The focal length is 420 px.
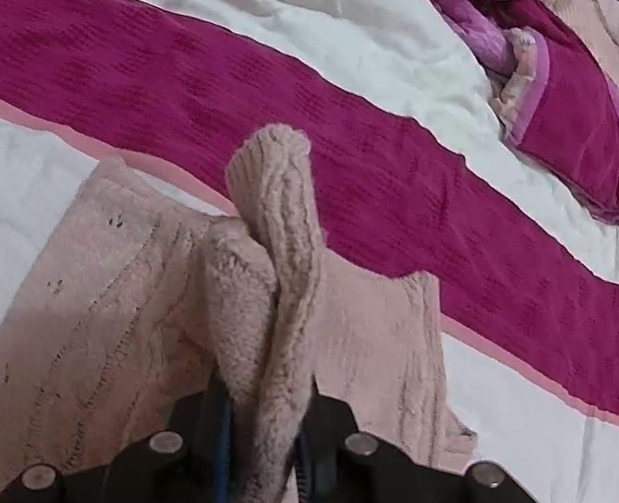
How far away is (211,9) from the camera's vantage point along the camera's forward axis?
325 millimetres

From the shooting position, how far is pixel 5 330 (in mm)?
165

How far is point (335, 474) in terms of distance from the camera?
2.94 inches

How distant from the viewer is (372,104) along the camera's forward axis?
0.361 meters

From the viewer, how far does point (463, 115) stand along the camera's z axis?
0.415 metres

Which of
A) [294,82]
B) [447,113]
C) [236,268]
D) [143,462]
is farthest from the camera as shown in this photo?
[447,113]

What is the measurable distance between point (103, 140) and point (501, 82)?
47.1 cm

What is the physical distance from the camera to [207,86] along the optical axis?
0.964 ft

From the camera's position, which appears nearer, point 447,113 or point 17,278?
point 17,278

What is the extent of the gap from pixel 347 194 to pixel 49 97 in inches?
9.09

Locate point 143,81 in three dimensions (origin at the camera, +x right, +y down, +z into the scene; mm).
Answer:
(-122, -130, 276)

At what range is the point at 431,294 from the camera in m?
0.301

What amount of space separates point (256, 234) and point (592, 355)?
46.6 centimetres

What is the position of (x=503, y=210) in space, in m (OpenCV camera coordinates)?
(0.204, -0.043, 0.400)

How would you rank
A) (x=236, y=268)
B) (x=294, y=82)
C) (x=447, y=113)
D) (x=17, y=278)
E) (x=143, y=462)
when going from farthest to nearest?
(x=447, y=113) > (x=294, y=82) > (x=17, y=278) > (x=236, y=268) > (x=143, y=462)

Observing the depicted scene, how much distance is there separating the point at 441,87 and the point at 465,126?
0.048 metres

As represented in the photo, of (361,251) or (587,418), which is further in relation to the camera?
(587,418)

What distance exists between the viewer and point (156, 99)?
267mm

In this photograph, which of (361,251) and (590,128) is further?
(590,128)

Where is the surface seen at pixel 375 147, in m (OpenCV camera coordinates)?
(0.057, -0.087, 0.339)

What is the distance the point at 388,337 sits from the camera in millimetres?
272

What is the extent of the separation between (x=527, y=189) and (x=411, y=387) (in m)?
0.294

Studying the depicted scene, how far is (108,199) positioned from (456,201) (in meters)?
0.288
